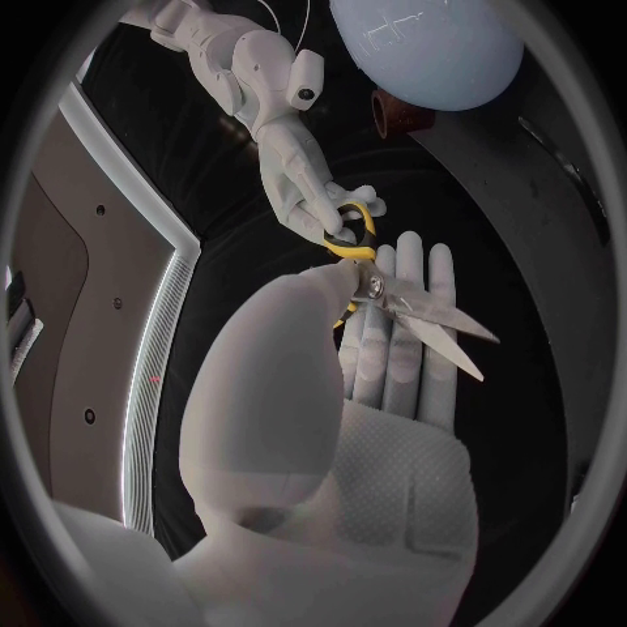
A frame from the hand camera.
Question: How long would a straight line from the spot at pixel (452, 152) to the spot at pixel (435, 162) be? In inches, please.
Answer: Around 26.2 in

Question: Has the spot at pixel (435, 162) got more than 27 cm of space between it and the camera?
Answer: Yes

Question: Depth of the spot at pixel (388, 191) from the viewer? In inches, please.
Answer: Around 26.8 in

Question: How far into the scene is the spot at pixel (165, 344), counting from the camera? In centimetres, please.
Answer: Around 104.1 cm

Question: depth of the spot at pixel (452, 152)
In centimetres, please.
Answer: Around 20.1 cm

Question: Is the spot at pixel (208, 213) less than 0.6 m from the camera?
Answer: No

